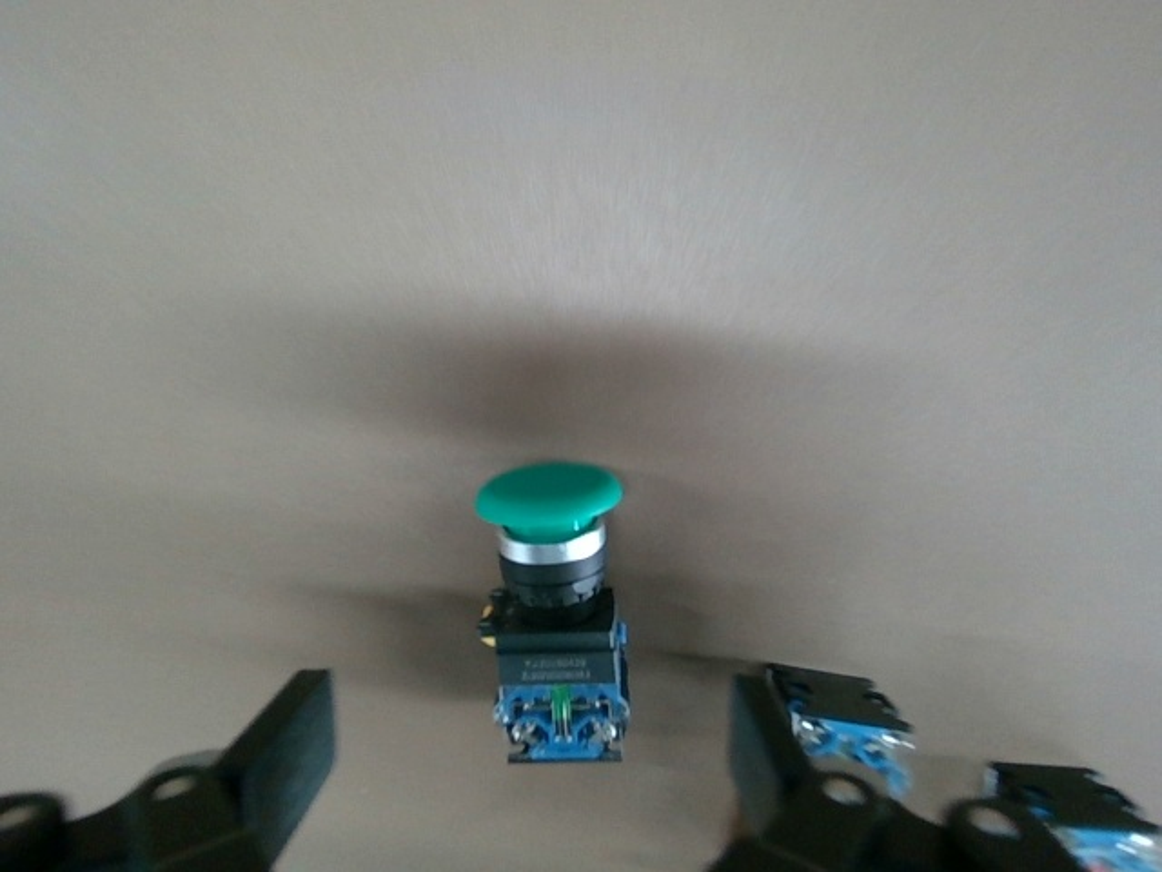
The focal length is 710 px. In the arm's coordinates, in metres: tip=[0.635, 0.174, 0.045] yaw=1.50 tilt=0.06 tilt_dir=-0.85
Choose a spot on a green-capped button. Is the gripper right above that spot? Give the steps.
Green-capped button: pixel (551, 591)
Spot straight below the gripper: (547, 651)
Gap right in the picture: about 0.001 m
Gap up in the picture: about 0.016 m
Picture right, in the arm's axes = (cos(yaw), sin(yaw)) = (cos(1.50), sin(1.50)) = (0.071, 0.997)
Picture up, in the arm's axes = (-sin(yaw), cos(yaw)) = (-0.997, 0.071)
Move = gap right * picture right + gap up * picture up = 0.001 * (0.071, 0.997) + 0.016 * (-0.997, 0.071) = (-0.016, 0.002) m
Goal = tip + move = (0.635, 0.174) + (-0.016, 0.002) = (0.619, 0.176) m
Length of the move = sqrt((-0.016)^2 + 0.002^2) = 0.016 m
Lined up (within 0.02 m)? 0.016 < 0.02, so yes
